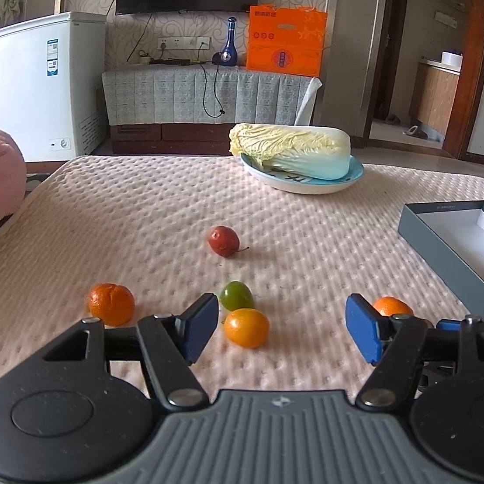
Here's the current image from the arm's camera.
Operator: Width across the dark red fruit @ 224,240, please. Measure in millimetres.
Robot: 30
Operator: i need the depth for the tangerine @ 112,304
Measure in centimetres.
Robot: 22.8
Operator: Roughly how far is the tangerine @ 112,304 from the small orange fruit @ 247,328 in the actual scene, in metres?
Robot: 0.110
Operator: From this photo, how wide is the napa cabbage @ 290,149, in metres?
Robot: 0.076
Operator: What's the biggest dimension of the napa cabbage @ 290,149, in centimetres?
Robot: 19.3
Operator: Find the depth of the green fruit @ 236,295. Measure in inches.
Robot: 10.5
